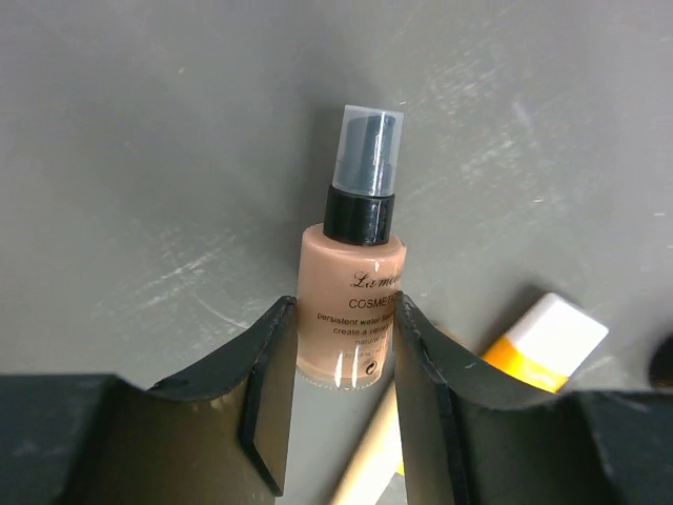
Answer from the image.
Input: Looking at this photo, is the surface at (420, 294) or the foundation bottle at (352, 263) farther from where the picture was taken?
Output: the surface at (420, 294)
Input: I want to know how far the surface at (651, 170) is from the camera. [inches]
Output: 6.7 in
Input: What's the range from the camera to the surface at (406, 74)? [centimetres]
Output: 14.6 cm
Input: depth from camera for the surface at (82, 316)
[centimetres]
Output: 16.5 cm
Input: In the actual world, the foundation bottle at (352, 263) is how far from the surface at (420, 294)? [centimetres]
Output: 6.0 cm
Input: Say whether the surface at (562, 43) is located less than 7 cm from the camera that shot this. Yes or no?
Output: no
